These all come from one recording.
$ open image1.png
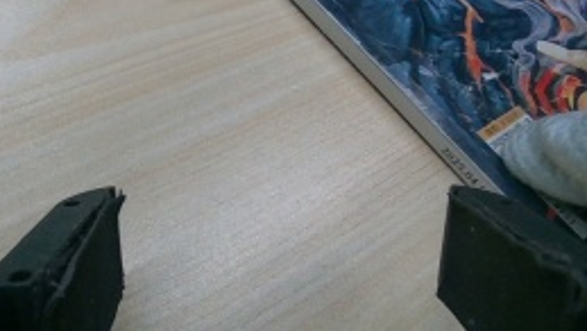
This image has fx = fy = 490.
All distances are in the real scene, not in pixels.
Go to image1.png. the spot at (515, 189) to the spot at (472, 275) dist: 6.4 cm.
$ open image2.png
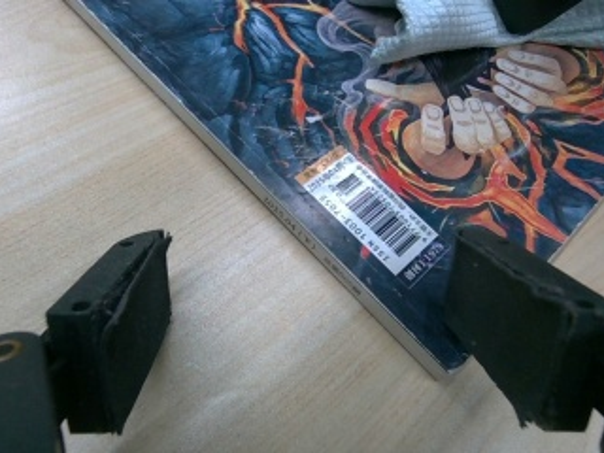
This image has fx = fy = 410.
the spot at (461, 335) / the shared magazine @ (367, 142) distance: 6.6 cm.
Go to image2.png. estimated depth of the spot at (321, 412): 9.7 cm.
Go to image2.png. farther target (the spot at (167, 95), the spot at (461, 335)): The spot at (167, 95).
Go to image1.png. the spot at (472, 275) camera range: 8.6 cm.
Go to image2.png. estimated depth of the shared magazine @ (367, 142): 12.9 cm.
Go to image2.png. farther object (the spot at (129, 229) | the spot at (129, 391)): The spot at (129, 229).
